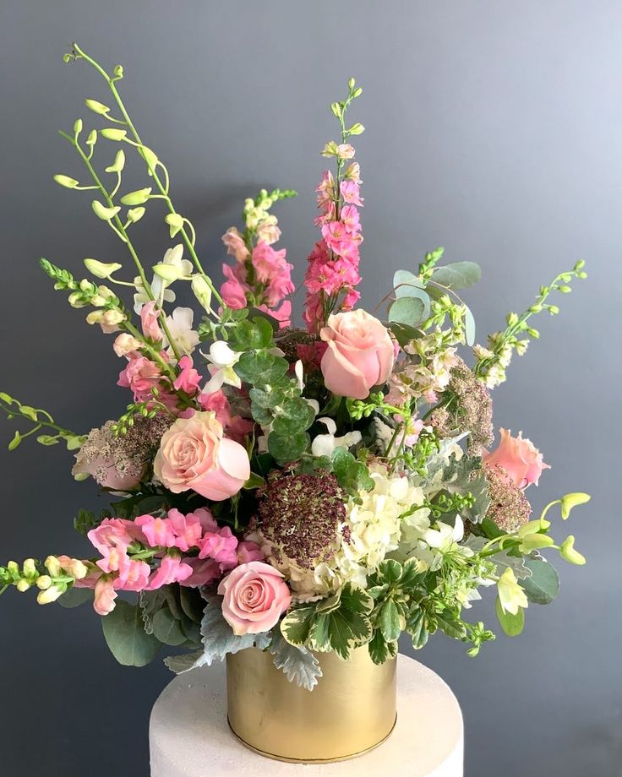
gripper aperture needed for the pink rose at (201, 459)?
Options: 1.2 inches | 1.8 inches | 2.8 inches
2.8 inches
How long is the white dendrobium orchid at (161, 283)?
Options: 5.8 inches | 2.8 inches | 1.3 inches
2.8 inches
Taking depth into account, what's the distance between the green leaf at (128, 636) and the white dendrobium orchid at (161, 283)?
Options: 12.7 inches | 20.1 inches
12.7 inches
